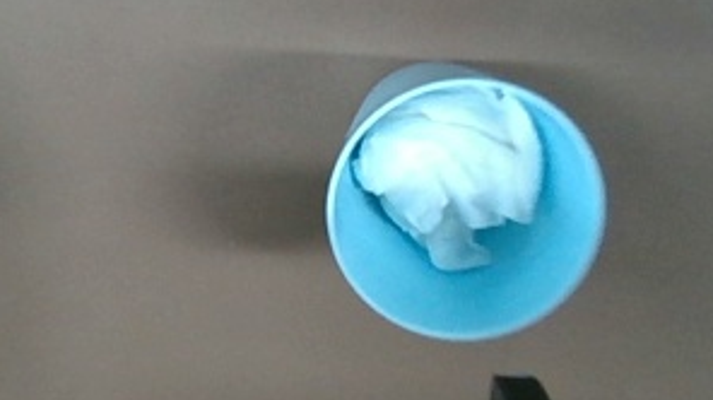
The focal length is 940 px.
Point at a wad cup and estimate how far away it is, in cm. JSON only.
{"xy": [468, 208], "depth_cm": 30.1}
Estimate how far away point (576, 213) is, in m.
0.276
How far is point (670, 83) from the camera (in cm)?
33.2
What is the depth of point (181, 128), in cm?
34.4
